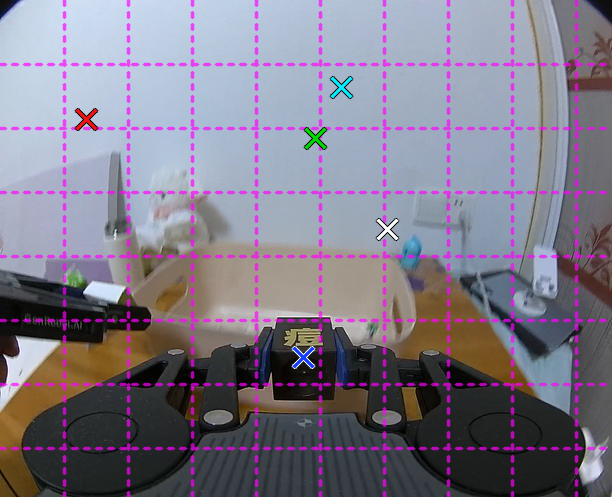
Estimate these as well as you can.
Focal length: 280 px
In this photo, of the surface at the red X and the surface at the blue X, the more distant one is the surface at the red X.
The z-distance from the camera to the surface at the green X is 0.615 m.
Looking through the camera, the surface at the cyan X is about 0.560 m away.
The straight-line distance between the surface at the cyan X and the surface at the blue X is 0.642 m.
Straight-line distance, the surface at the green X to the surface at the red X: 0.702 m.
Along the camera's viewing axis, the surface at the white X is 0.700 m out.
